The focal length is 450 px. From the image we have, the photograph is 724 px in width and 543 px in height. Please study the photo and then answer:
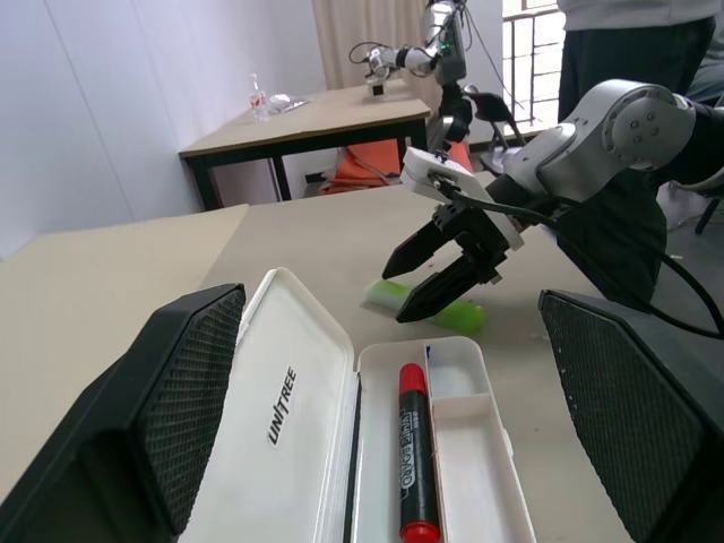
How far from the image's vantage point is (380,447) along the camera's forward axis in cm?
26.7

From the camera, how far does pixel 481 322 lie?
354 mm

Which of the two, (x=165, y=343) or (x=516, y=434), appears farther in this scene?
(x=516, y=434)

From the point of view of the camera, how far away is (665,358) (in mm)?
65

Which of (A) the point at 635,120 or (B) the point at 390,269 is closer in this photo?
(A) the point at 635,120

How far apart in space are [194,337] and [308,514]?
16.0 cm

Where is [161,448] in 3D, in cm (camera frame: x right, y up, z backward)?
(-2.8, -2.5, -6.2)

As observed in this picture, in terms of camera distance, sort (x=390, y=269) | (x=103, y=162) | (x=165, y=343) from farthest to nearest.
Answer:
(x=103, y=162) > (x=390, y=269) > (x=165, y=343)

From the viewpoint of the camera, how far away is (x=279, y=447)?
209 millimetres

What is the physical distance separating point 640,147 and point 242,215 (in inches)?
22.10

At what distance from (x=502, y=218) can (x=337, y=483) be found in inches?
8.33

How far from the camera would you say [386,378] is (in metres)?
0.314

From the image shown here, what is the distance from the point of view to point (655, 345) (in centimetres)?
6.8

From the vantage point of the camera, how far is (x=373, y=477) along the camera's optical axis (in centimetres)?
24.8

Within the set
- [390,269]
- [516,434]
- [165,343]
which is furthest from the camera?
[390,269]

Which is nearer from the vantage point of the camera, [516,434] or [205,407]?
[205,407]

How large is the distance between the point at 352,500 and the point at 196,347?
7.53 inches

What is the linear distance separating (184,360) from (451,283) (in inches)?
11.50

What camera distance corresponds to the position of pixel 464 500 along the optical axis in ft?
0.748

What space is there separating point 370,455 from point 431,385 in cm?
6.9

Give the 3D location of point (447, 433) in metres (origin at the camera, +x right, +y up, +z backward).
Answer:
(0.052, -0.097, -0.269)

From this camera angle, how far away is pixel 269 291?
271mm

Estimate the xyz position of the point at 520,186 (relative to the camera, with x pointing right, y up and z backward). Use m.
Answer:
(0.120, 0.066, -0.337)
